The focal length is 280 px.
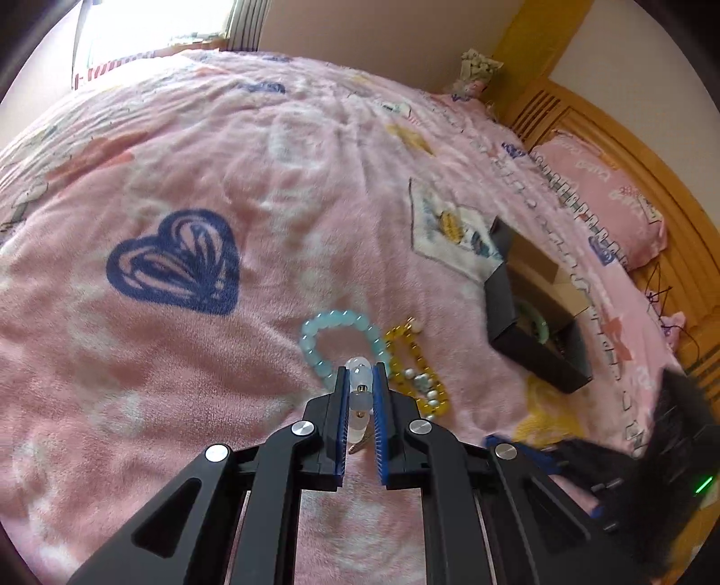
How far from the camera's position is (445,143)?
1.915 ft

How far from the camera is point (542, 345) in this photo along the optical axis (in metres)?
0.219

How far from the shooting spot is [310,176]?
0.288 metres

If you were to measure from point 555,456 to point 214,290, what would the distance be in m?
0.270

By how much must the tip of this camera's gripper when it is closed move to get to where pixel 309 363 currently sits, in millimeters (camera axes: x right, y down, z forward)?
(-33, 2, 56)

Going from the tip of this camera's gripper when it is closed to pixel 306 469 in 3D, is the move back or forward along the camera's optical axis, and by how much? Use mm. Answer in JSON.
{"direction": "back", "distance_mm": 64}

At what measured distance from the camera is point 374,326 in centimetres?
22.0

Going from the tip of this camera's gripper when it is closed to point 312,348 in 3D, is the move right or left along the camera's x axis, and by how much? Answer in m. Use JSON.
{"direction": "left", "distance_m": 0.032}

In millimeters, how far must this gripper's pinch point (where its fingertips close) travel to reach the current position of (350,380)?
17

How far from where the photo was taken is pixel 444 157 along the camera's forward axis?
1.661 ft

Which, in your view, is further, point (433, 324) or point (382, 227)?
point (382, 227)

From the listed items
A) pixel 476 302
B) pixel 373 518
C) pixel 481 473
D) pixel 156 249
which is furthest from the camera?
pixel 476 302

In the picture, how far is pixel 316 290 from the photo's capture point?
0.717ft

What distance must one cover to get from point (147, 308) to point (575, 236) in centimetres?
89.0

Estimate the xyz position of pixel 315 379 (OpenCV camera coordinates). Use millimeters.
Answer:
(-29, 47, 181)

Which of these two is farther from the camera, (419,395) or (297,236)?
(297,236)

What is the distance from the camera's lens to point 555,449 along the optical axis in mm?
137

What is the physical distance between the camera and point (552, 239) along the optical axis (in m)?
0.478

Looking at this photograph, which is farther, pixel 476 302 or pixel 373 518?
pixel 476 302

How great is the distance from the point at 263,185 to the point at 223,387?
0.677 feet

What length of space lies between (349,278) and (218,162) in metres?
0.210

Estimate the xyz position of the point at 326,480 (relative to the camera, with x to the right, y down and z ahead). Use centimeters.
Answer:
(-0.9, 4.7, 6.6)

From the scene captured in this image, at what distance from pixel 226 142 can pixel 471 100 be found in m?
1.389

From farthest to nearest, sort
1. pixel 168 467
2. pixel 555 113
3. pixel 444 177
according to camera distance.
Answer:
1. pixel 555 113
2. pixel 444 177
3. pixel 168 467

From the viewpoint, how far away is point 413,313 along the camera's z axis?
0.765 ft

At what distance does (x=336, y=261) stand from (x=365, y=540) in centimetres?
21.4

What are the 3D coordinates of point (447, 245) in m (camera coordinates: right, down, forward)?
(0.106, -0.076, 0.311)
